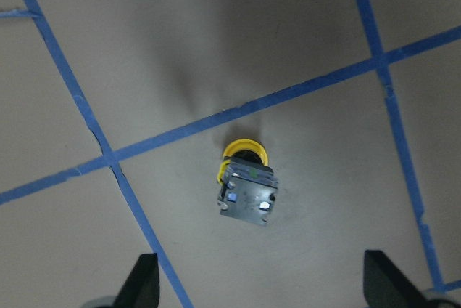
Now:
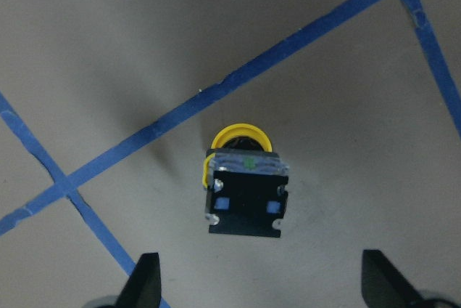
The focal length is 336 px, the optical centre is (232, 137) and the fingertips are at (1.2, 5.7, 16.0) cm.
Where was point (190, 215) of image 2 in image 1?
[199, 197]
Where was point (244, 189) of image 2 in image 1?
[248, 191]
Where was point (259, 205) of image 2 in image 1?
[255, 203]
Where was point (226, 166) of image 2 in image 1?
[238, 173]
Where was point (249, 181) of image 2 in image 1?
[252, 186]
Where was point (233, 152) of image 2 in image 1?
[242, 162]
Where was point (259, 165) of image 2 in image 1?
[260, 177]
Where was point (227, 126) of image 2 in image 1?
[239, 139]
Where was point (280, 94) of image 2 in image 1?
[280, 124]
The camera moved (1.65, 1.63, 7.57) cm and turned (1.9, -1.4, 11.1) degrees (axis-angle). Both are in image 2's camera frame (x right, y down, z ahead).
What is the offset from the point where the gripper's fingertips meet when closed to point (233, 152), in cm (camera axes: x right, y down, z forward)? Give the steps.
Match in image 1: (242, 162)
Lens distortion: small
With the camera's turn undone = (242, 162) rotated by (-1.9, 1.4, -11.1) degrees = (256, 170)
Shift in x = 256 - 233 = 23 px
Pixels from centre = 256 - 232 = 24 px
Depth = (focal length · move right - pixels from centre · move ahead) / shift = (336 · 1.65 - 24 · 7.57) / 23 = (554.4 - 181.68) / 23 = 372.72 / 23 = 16.2 cm
Right of the camera = (x - centre x) · depth / focal length = (233 - 232) · 16.2 / 336 = 0.0 cm
Down from the camera = (y - centre y) · depth / focal length = (152 - 137) · 16.2 / 336 = 0.7 cm
From the fingertips = (right, down, depth) - fingertips = (0.0, 0.7, 16.2) - (1.2, 5.7, 16.0) = (-1.2, -5.0, 0.2) cm
Is that point where the fingertips would close? no
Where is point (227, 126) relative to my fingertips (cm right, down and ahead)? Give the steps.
Match in image 1: (239, 139)
Lens distortion: small, but the point shifts too little to triangulate reliably
Depth ≈ 21.2 cm
Right of the camera = (x - centre x) · depth / focal length = (227 - 232) · 21.2 / 336 = -0.3 cm
Down from the camera = (y - centre y) · depth / focal length = (126 - 137) · 21.2 / 336 = -0.7 cm
From the fingertips = (right, down, depth) - fingertips = (-0.3, -0.7, 21.2) - (1.2, 5.7, 16.0) = (-1.5, -6.4, 5.2) cm
Is that point where the fingertips would close? no
